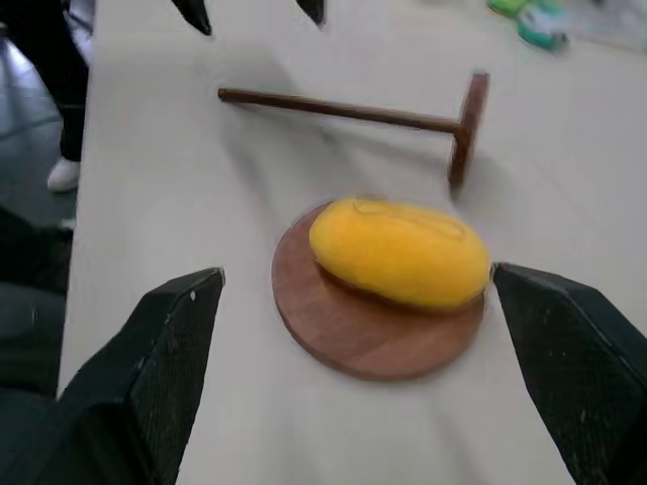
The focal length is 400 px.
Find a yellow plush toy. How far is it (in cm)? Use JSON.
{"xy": [411, 255], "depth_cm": 22.1}
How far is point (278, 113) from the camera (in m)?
0.39
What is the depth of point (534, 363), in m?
0.08
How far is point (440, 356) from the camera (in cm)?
23.5
